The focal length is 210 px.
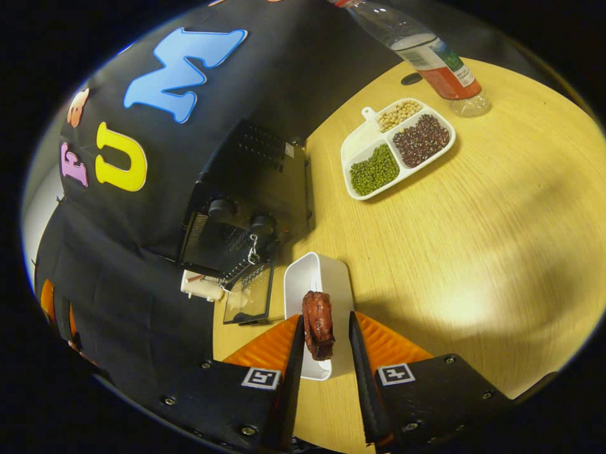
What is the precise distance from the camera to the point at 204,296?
0.621 m

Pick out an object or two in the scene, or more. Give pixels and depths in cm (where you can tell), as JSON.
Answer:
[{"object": "bottle", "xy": [430, 54]}, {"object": "table", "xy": [483, 239], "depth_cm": 10.6}, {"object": "white tray", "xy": [319, 284]}, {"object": "food", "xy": [318, 324], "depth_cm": 11.3}]

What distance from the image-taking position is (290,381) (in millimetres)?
65

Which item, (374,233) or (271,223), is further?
(271,223)

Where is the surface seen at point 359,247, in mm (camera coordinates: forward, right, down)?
(220, 63, 26)

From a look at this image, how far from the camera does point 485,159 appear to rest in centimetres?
11.2

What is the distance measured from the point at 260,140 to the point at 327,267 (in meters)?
0.296

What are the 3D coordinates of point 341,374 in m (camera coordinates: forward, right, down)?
(0.130, 0.030, 0.147)

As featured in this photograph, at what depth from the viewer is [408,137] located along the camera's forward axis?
0.599 ft

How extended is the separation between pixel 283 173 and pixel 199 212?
5.98 inches

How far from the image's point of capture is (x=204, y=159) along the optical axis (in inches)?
20.04

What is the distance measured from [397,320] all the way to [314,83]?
1.614 feet

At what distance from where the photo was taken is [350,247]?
233 millimetres

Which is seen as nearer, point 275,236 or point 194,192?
point 194,192

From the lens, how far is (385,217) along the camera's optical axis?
201mm

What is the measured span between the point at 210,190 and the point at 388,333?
253mm

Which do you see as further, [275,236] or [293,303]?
[275,236]

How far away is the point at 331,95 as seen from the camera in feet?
1.181
